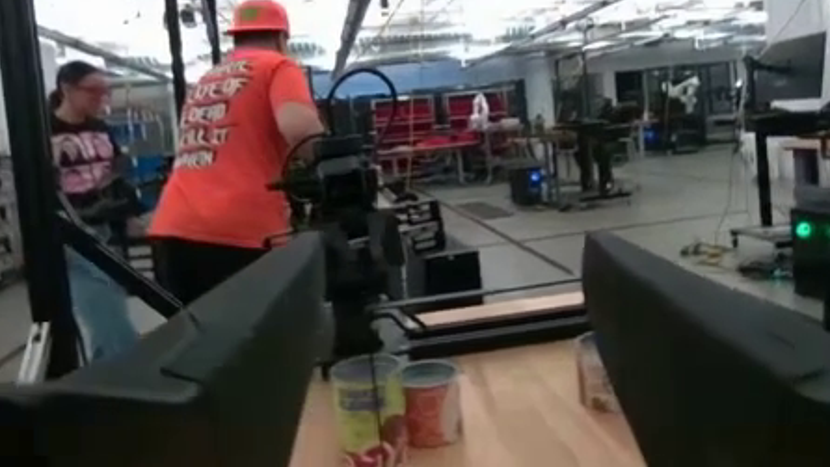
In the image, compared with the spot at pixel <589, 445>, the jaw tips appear higher.
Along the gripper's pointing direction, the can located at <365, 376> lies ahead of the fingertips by 327 millimetres.
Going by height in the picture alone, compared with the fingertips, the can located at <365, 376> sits lower.
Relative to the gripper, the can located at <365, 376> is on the left.
